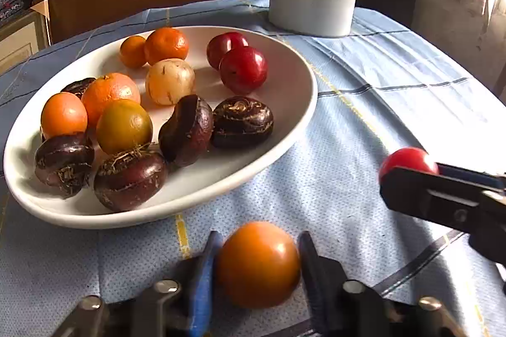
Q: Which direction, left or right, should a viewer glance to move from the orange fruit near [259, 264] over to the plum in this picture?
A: right
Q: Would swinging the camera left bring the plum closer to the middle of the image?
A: no
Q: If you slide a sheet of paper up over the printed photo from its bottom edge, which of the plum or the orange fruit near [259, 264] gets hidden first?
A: the orange fruit
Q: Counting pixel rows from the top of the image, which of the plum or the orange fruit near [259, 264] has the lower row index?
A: the plum
